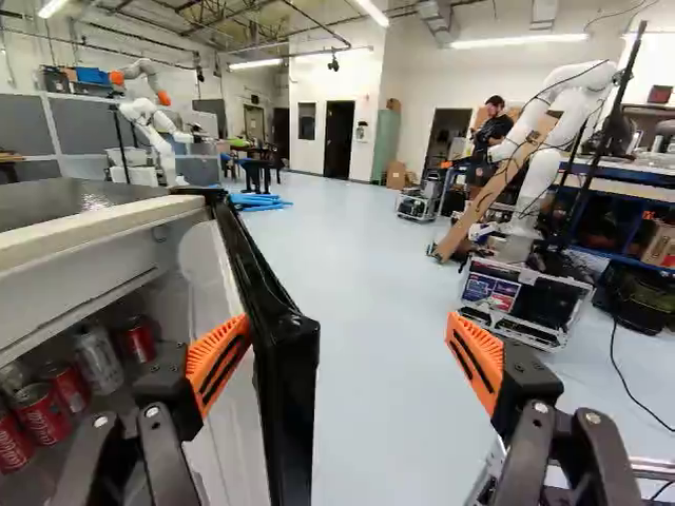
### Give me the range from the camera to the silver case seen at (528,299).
About 1.31 metres from the camera.

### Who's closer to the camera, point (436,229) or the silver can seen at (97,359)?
The silver can seen at (97,359) is nearer.

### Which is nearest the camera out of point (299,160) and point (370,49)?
Point (370,49) is closer.

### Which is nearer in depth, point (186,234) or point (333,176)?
Point (186,234) is closest.

